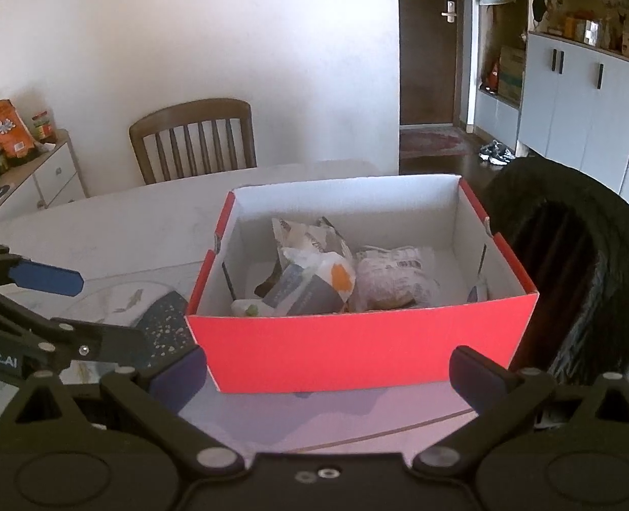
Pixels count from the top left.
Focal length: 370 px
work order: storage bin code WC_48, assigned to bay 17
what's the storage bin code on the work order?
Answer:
it's WC_48
The spot at (628, 174) or the spot at (563, 375): which one is farther away from the camera?
Answer:
spot at (628, 174)
Which of the red box at (363, 345) and the sideboard at (39, 173) is at the greater distance from the camera?
Answer:
sideboard
Find which of the spot at (376, 268) and the spot at (328, 95) lies farther from the camera.
Answer:
spot at (328, 95)
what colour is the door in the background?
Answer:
the door is dark brown.
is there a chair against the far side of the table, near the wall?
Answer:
yes, there's a chair with a slatted back over there.
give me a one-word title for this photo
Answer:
unpacking
Please tell me the depth of the spot at (553, 317) as seen from the camera. In centimeters, please. Just the number.
Answer:
53.8
